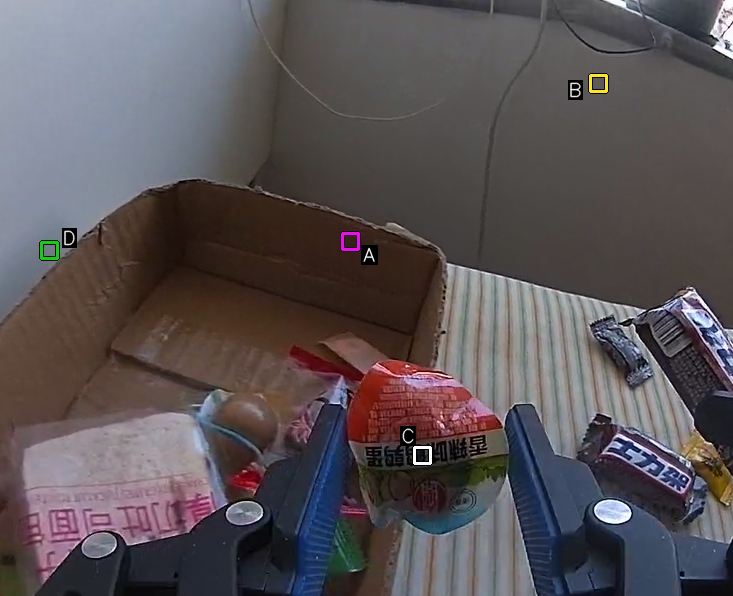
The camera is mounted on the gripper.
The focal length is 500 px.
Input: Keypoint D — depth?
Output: 25.2 cm.
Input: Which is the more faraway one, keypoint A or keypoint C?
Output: Keypoint A.
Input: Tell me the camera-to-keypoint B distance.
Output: 54.0 cm.
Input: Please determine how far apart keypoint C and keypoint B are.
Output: 59.6 cm.
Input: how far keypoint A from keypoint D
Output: 18.1 cm.
